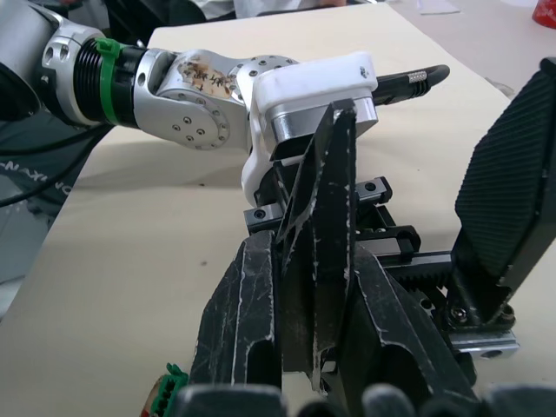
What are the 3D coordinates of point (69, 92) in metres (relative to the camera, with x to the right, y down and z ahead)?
(-0.135, -0.075, 0.213)

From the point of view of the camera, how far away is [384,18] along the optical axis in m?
0.51

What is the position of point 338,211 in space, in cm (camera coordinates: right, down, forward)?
(1.1, 0.0, 6.5)

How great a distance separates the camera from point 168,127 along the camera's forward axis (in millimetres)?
222

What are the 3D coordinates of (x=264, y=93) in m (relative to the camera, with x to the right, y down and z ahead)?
(-0.006, -0.044, 0.126)

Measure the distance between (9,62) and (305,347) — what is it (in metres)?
0.24

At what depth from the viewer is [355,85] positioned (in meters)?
0.12

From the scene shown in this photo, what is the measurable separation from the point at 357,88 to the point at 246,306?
0.09 metres

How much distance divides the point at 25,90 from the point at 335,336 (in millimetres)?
246

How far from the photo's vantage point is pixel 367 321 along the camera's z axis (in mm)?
61

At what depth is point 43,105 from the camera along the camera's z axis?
22.6 cm

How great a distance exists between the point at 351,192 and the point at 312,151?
0.01 m

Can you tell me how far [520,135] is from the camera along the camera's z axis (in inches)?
2.88

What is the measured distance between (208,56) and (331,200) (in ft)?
0.62

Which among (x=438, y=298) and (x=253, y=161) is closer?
(x=438, y=298)

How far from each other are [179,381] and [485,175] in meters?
0.14

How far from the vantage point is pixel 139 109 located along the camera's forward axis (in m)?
0.21

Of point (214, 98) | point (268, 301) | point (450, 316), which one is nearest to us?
point (268, 301)

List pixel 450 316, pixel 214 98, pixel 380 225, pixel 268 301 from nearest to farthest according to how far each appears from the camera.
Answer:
pixel 268 301 → pixel 450 316 → pixel 380 225 → pixel 214 98

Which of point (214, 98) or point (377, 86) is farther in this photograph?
point (214, 98)

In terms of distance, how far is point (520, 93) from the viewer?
74 mm

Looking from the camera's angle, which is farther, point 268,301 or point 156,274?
point 156,274

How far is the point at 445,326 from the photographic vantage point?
0.344 feet
